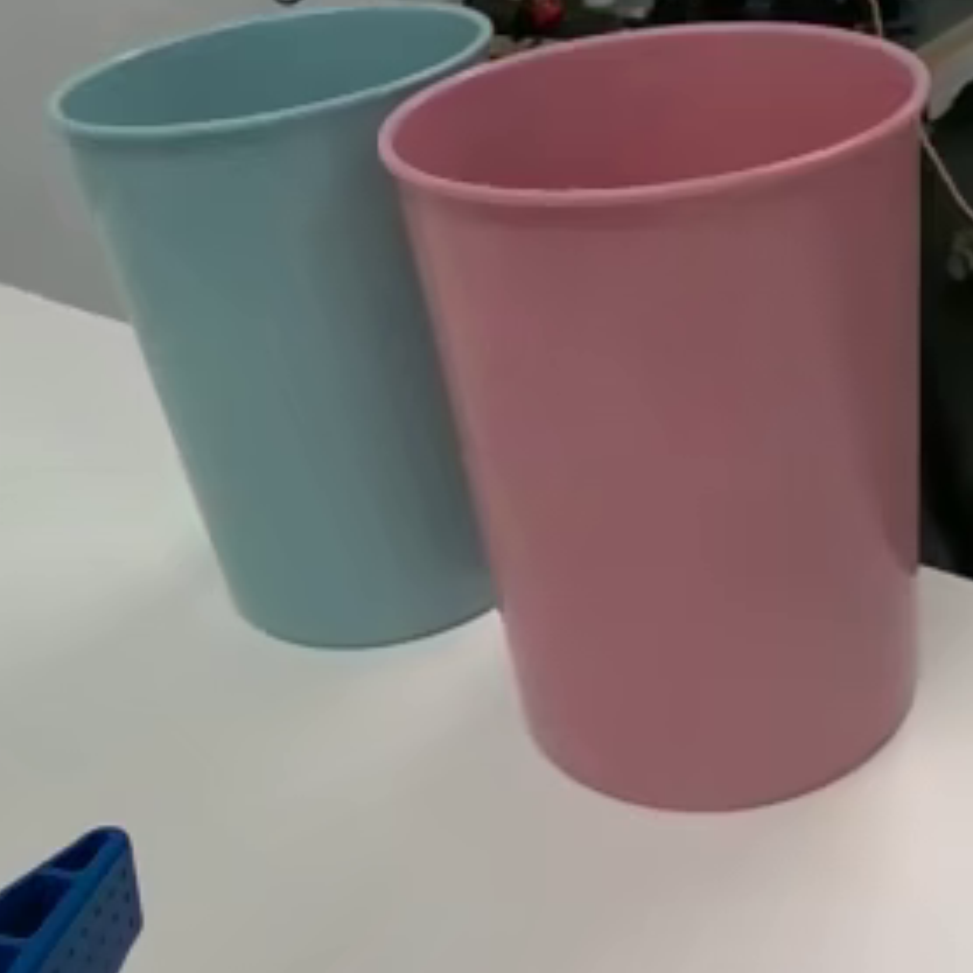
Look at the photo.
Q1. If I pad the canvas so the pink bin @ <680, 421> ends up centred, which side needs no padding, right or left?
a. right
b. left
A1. b.

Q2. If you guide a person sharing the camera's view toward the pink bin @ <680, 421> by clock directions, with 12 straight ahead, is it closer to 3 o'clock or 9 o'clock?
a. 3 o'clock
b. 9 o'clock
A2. a.

